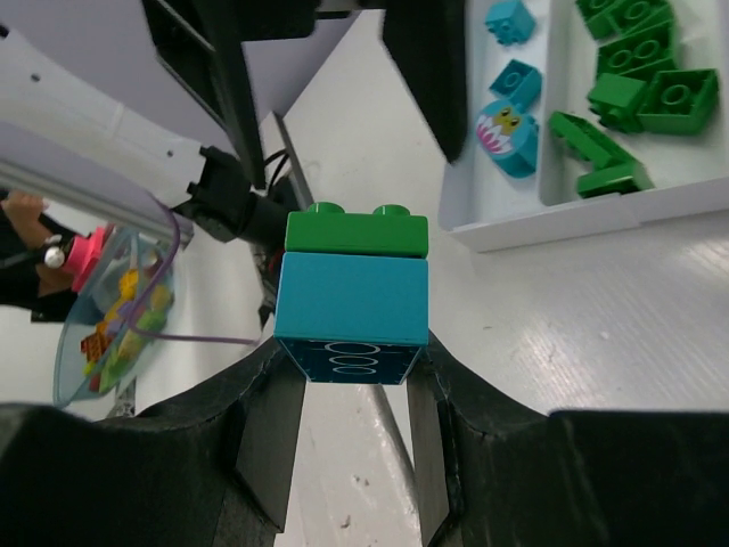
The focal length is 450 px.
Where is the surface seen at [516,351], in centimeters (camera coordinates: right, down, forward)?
(10.1, 5.6, 31.4)

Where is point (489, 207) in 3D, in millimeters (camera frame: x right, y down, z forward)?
(96, -53, 372)

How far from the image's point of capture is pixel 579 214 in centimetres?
27.9

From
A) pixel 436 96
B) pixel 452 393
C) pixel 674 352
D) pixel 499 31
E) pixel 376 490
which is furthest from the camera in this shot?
pixel 499 31

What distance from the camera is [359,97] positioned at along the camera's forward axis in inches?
23.41

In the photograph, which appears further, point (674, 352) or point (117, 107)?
point (117, 107)

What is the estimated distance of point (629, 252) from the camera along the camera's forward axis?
28.1cm

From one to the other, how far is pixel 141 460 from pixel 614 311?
0.288 m

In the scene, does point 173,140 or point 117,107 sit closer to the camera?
point 117,107

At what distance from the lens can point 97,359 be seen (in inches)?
34.93

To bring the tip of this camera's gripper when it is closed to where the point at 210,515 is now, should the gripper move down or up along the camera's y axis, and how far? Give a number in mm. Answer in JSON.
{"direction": "down", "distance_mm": 18}

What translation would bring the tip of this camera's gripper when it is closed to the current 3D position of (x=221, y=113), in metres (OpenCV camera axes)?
(-0.046, -0.071, 0.000)

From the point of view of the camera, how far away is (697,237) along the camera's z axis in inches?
10.10

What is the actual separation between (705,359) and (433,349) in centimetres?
20.5

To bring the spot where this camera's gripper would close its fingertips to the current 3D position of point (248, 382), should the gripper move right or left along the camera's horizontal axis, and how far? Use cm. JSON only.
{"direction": "left", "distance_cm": 2.0}

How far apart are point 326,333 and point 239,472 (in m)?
0.030

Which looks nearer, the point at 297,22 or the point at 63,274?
the point at 297,22

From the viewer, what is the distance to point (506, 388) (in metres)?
0.311

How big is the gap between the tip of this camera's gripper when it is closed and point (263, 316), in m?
0.454

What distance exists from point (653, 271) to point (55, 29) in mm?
763

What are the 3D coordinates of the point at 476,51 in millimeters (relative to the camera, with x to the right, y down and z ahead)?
(99, -210, 426)

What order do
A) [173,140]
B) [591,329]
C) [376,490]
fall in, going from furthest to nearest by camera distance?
[173,140] > [376,490] > [591,329]

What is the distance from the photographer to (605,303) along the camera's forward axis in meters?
0.282

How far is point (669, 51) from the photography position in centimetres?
28.3

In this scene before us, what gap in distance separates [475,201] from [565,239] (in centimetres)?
9.0

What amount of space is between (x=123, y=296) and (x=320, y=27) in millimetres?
622

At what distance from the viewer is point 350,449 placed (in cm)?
39.1
